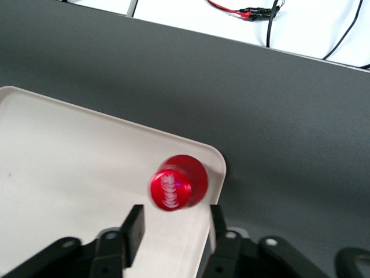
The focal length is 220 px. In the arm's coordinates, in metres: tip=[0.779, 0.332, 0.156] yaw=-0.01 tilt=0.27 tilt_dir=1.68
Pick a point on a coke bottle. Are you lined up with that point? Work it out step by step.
Coke bottle: pixel (178, 189)
Where the gripper would land: (185, 192)
Gap right in the picture ≈ 0.005 m (as if seen from straight overhead; perspective puts the point's pixel left of the landing spot)
Gap up in the picture ≈ 0.020 m
Picture right, in the arm's axes = (cos(yaw), sin(yaw)) = (cos(-0.01), sin(-0.01)) = (1.000, -0.010)
Picture up, in the arm's axes = (-sin(yaw), cos(yaw)) = (0.010, 1.000)
Move = gap right * picture right + gap up * picture up = 0.005 * (1.000, -0.010) + 0.020 * (0.010, 1.000) = (0.005, 0.020) m
Goal = tip + move = (0.779, 0.332) + (0.005, 0.020) = (0.784, 0.352) m
Length of the move = sqrt(0.005^2 + 0.020^2) = 0.021 m
Lined up (within 0.02 m)? 0.021 >= 0.02, so no
